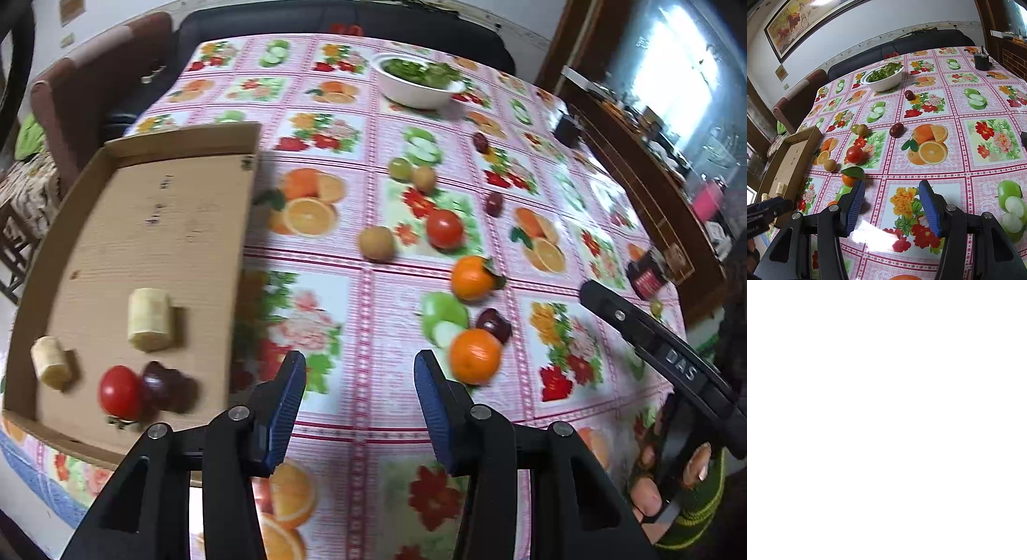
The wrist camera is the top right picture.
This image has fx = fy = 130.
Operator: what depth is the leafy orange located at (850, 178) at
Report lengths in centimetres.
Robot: Approx. 18.2 centimetres
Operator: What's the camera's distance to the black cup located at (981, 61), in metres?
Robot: Approx. 0.297 metres
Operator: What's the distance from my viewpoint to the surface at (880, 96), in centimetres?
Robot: Approx. 39.2 centimetres
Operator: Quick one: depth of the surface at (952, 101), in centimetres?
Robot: Approx. 26.4 centimetres
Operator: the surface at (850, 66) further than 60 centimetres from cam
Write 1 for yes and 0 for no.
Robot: 1
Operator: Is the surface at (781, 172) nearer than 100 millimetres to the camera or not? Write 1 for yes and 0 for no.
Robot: 0
